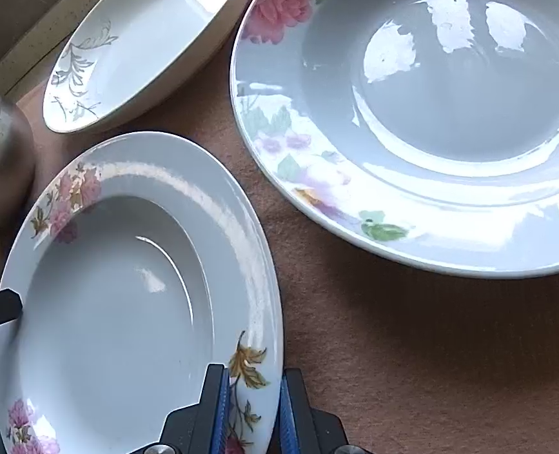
Camera distance of the spot at pixel (x=430, y=316)? Report lengths in cm. -> roughly 12.3 cm
What's the depth to the spot at pixel (x=247, y=106)? Report lengths in cm. -> roughly 14.3 cm
I want to know how far the spot at pixel (x=186, y=227) is from the camera. Report lengths in cm. -> roughly 14.7 cm
From where this photo was taken, how far away is the spot at pixel (x=303, y=408)? Report lengths in cm. -> roughly 9.2 cm
Work out which of the spot at pixel (x=83, y=434) and the spot at pixel (x=62, y=148) is closer to the camera. -> the spot at pixel (x=83, y=434)
Camera distance of the spot at pixel (x=25, y=59)? Report lengths in cm. -> roughly 44.5 cm
